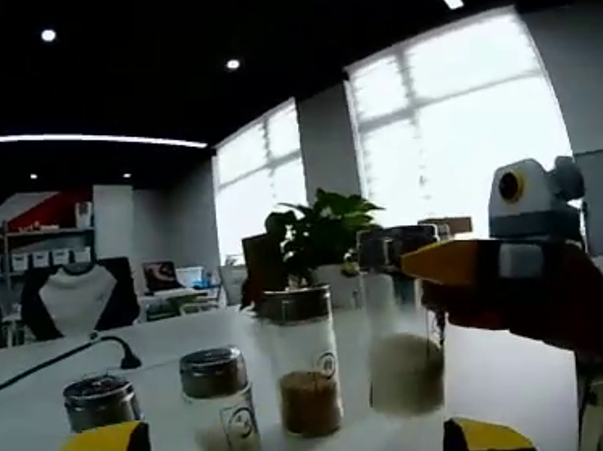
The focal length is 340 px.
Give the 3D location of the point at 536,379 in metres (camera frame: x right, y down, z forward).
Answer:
(0.238, 0.144, 0.254)

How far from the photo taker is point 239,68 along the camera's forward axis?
10.358ft

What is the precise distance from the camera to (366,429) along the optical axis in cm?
23.3

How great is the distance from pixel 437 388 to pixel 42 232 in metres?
5.185

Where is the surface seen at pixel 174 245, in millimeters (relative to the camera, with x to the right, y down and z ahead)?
(-2046, 285, 5223)

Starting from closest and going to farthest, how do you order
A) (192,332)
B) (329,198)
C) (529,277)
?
1. (529,277)
2. (192,332)
3. (329,198)

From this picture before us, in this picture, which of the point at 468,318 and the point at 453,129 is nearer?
the point at 468,318

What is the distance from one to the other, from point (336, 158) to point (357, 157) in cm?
23.0

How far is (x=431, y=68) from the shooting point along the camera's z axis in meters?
2.392

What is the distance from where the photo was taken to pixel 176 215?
520.5 centimetres

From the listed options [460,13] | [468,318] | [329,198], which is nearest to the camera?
[468,318]

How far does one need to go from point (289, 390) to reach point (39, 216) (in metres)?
5.396

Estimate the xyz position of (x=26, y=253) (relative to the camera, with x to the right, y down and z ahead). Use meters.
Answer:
(-3.775, 0.216, 3.529)

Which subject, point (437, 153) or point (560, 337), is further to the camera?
point (437, 153)

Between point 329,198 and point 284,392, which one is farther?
point 329,198

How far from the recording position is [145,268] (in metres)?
3.133

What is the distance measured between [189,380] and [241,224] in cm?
397.0

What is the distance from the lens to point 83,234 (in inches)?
168.41

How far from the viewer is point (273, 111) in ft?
12.089

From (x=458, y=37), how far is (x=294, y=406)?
285.5cm

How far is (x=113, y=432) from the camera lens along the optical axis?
0.279ft

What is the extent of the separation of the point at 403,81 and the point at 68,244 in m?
4.665

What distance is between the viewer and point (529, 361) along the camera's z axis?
303 millimetres
